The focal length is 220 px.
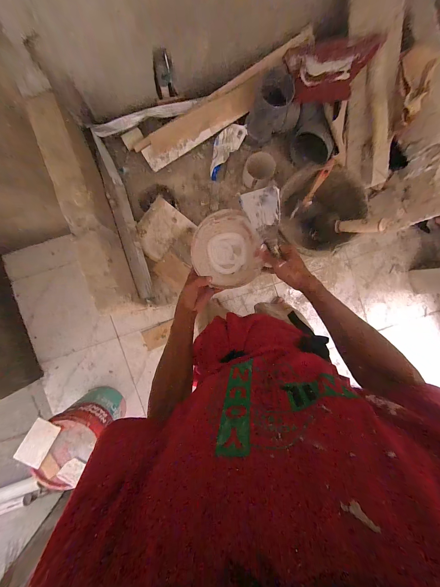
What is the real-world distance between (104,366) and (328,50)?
1.663 m

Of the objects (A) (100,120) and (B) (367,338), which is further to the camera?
(A) (100,120)

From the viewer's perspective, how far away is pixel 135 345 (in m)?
1.381

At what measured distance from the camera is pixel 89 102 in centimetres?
60.2

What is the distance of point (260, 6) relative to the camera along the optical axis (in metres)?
0.540

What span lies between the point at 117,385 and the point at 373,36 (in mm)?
1777

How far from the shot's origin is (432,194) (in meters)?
0.671

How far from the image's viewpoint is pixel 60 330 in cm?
132.8

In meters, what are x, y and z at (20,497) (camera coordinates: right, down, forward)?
(-1.264, 1.289, 1.400)

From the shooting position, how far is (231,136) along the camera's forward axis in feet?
2.223

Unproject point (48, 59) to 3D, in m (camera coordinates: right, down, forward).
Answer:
(-0.382, -0.519, 0.492)

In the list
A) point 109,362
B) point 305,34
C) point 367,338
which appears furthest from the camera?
point 109,362

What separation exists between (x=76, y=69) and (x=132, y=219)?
35.1 centimetres

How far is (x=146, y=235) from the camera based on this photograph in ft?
2.259

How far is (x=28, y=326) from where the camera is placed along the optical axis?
4.237ft

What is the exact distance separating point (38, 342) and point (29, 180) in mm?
891

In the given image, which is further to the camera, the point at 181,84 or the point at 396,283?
the point at 396,283

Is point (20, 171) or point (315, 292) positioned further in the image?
point (20, 171)

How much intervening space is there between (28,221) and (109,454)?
1219mm

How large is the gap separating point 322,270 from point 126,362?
1.372 m

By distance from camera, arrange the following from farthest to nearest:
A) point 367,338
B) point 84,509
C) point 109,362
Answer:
point 109,362 → point 367,338 → point 84,509

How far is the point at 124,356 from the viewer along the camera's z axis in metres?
1.375

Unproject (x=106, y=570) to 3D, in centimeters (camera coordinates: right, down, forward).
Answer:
(-12.4, 30.2, 24.2)
